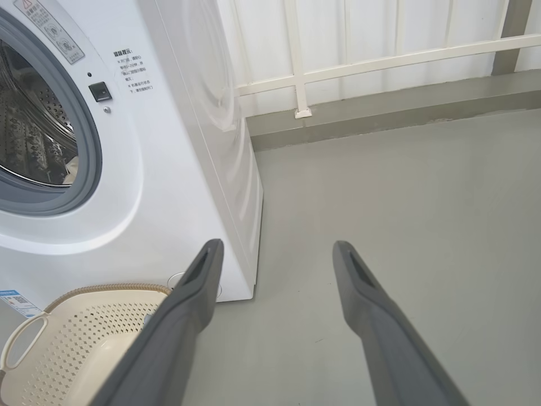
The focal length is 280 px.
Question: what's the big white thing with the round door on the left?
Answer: It's a front-loading washing machine.

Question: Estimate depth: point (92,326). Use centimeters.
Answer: 55.8 cm

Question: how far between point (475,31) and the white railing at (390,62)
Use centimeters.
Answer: 31.8 cm

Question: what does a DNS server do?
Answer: Translates domain names into IP addresses.

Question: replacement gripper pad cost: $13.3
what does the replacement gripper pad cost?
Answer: The replacement gripper pad costs $13.3.

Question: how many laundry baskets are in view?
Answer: There is one laundry basket.

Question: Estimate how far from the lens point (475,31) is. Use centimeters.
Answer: 97.1 cm

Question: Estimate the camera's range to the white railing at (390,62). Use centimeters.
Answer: 102.0 cm

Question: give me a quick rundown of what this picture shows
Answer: Two grey gripper fingers point over a plain grey floor, with a white front-loader and a beige perforated basket on the left and a white railing along a low ledge at the back.

